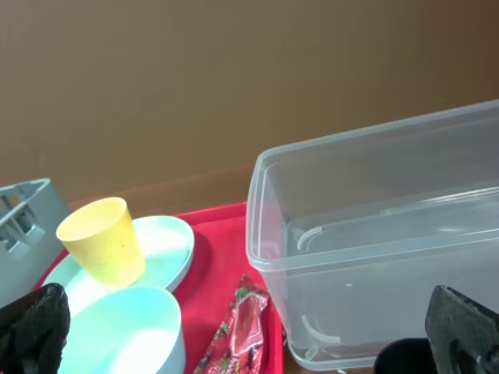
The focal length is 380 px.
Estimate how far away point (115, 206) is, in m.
0.412
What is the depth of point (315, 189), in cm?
40.2
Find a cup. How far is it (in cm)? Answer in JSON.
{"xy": [96, 234], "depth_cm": 36.6}
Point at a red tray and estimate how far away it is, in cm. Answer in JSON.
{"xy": [203, 292], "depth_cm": 37.7}
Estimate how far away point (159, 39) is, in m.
0.565
